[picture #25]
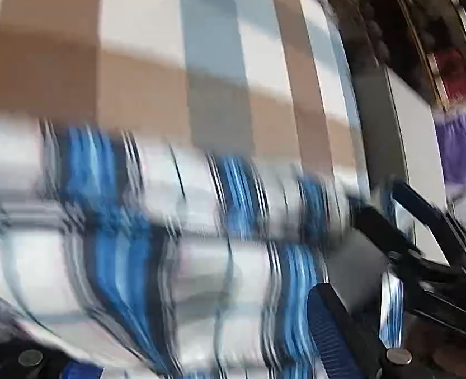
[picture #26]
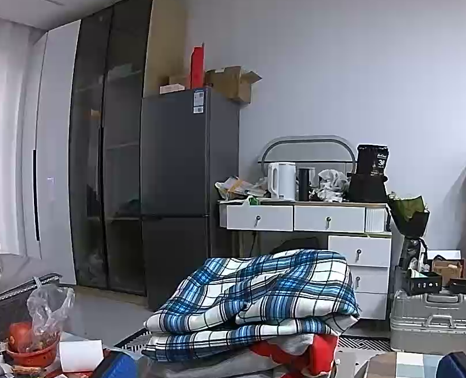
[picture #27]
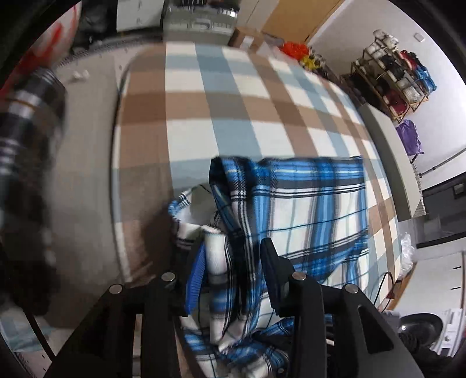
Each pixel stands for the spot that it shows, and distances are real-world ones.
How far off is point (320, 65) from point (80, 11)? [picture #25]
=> 11.3 inches.
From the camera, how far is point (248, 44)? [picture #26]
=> 91.6 inches.
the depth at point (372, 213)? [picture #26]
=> 65.3 inches.
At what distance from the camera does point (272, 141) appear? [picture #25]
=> 11.3 inches.
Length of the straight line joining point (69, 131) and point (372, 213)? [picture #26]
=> 80.6 inches.
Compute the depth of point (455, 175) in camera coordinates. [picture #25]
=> 42.1 inches.
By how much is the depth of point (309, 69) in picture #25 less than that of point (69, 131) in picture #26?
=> 76.9 inches.
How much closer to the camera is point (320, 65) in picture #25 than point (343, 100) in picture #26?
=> 67.2 inches.
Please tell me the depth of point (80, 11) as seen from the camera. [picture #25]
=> 7.0 inches.
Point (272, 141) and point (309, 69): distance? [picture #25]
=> 5.2 inches.
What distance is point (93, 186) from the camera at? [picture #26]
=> 88.3 inches.
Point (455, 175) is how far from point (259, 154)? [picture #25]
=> 44.4 inches.
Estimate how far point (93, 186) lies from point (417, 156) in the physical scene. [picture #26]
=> 81.0 inches.
